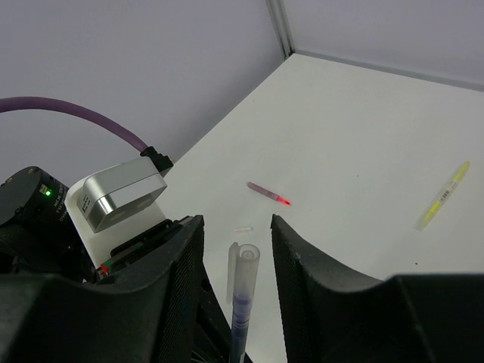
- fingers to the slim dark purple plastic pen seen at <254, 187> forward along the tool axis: 30 cm
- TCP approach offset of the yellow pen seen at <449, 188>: 20 cm
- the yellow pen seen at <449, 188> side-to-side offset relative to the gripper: 33 cm right
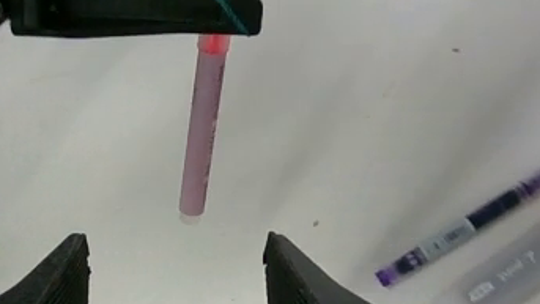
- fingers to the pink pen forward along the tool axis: 10 cm
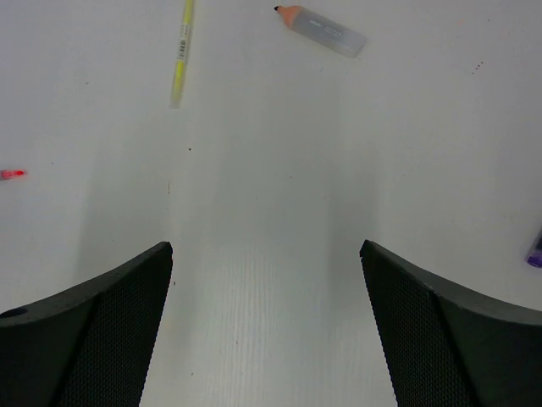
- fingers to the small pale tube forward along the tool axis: 26 cm
